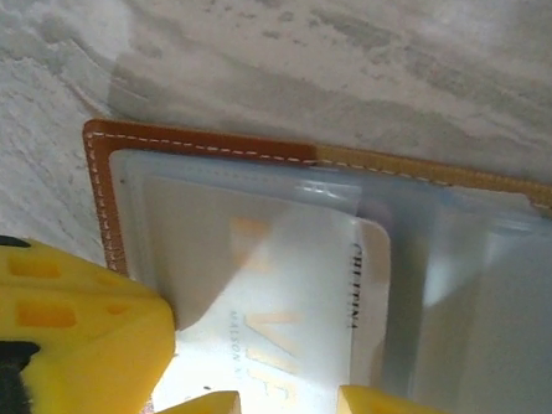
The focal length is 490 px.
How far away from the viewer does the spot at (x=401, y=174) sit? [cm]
The depth is 8.2 cm.
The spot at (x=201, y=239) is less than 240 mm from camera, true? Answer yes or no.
Yes
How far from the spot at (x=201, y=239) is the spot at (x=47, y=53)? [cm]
About 6.1 cm.
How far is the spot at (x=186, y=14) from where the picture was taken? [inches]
Somewhere near 3.7 in.
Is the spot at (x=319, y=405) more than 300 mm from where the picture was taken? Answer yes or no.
No
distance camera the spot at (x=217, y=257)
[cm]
About 10.0 cm.
